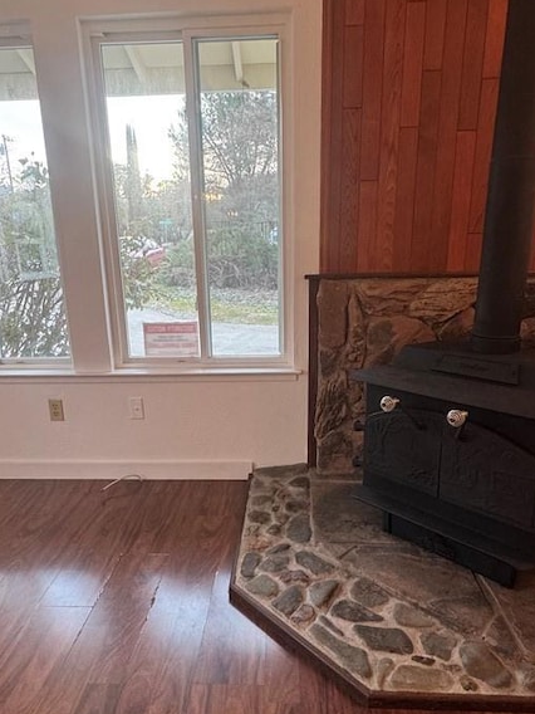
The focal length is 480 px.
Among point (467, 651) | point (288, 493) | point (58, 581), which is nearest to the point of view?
point (467, 651)

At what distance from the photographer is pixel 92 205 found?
227cm

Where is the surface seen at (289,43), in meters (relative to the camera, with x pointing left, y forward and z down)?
(-0.09, 2.14, -1.35)

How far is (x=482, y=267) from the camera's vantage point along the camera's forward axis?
170 centimetres

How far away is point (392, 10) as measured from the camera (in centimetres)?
200

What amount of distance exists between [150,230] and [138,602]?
1.65 meters

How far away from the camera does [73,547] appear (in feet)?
6.45

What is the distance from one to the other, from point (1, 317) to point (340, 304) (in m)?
1.75

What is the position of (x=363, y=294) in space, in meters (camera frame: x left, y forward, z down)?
(-0.43, 2.17, -0.27)

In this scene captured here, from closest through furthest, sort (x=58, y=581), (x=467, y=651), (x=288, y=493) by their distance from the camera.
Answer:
(x=467, y=651)
(x=58, y=581)
(x=288, y=493)

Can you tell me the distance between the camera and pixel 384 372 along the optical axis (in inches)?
69.7

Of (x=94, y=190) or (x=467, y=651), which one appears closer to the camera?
(x=467, y=651)

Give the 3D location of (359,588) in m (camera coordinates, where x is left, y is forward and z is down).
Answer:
(-0.31, 1.60, 0.79)

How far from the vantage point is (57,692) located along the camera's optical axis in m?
1.32

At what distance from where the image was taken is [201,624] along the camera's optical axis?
5.07ft

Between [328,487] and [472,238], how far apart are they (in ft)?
4.24

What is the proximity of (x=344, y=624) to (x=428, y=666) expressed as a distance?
26 cm

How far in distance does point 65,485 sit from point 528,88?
2565 millimetres

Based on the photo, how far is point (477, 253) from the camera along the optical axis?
84.8 inches

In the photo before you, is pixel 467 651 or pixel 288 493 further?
pixel 288 493

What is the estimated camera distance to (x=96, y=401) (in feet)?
8.06

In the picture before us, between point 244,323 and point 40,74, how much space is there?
1.42 metres
